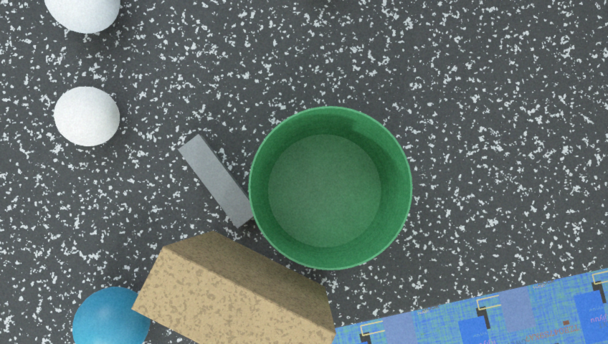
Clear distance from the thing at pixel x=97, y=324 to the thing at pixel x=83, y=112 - 13.5 cm
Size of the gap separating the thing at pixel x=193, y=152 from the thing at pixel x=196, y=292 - 1.5 cm
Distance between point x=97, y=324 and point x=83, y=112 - 18.6 cm
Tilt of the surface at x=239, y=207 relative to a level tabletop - 0 degrees
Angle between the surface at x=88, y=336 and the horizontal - 12 degrees
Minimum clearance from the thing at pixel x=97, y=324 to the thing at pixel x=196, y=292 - 4.6 cm
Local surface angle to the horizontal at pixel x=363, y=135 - 86 degrees
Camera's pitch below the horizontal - 86 degrees
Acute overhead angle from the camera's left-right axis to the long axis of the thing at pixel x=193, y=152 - 53 degrees
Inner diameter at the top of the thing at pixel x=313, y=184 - 12.4 cm
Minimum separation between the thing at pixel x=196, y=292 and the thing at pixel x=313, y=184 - 2.2 cm
